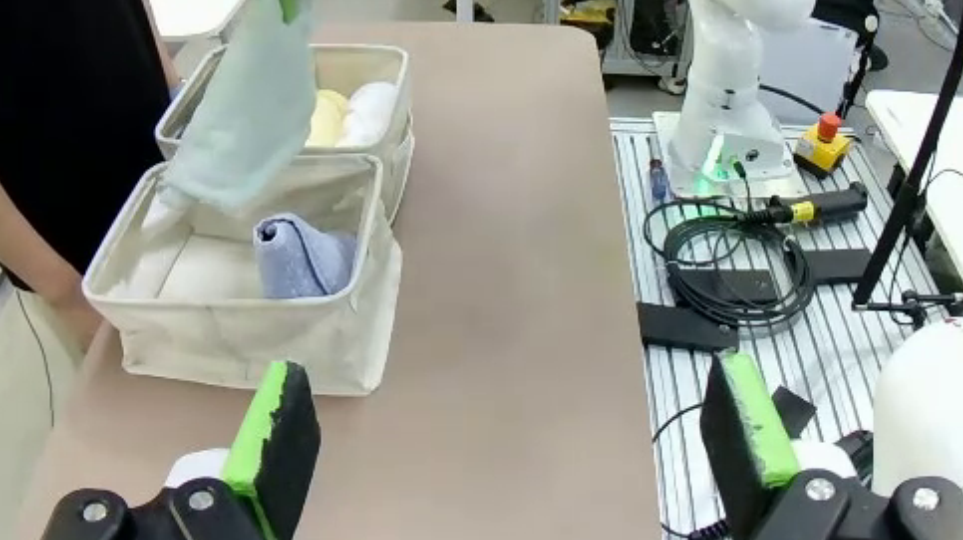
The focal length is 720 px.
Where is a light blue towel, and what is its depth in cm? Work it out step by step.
Position in the image: (306, 262)
Edges: (305, 222), (305, 297)
Apparent size = 297 - 222 = 75 px
True size ≈ 6.5 cm
Depth = focal length * true size / apparent size = 720 * 6.5 / 75 = 62.4 cm
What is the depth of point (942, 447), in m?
0.363
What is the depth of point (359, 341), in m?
0.658
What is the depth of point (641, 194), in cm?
114.1
